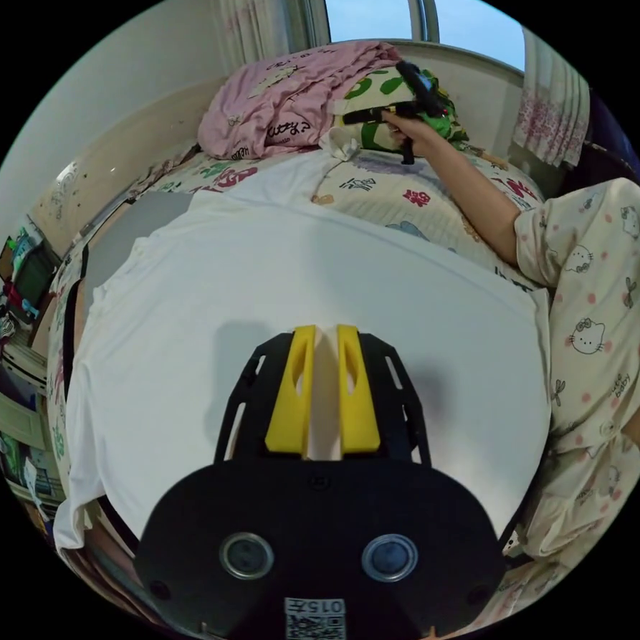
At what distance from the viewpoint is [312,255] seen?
0.310 meters

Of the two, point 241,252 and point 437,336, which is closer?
point 437,336

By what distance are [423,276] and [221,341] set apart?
301 millimetres

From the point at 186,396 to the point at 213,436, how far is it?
0.220ft

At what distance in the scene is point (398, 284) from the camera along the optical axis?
0.270 metres

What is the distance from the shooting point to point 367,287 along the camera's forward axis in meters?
0.272

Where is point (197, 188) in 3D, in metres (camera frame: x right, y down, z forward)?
(-0.492, -0.528, 0.620)

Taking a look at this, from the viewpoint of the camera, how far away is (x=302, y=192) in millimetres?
458

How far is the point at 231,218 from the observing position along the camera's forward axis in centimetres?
40.8

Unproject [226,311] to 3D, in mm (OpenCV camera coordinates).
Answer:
(-136, -13, 276)

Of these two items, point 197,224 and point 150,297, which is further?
point 197,224

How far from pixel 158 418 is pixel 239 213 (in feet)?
1.431

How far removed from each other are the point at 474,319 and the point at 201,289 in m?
0.427

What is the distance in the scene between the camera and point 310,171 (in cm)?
52.9

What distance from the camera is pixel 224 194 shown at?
0.507 m

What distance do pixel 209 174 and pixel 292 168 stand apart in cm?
45.4

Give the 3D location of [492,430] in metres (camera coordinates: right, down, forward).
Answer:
(0.211, 0.134, 0.167)

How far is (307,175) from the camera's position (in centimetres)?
51.7

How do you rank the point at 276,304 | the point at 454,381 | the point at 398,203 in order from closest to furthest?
the point at 454,381
the point at 276,304
the point at 398,203

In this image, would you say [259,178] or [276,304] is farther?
[259,178]

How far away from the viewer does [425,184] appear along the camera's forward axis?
1.509ft

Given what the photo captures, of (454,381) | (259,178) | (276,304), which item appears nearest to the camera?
(454,381)

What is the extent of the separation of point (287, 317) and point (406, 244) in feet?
0.761
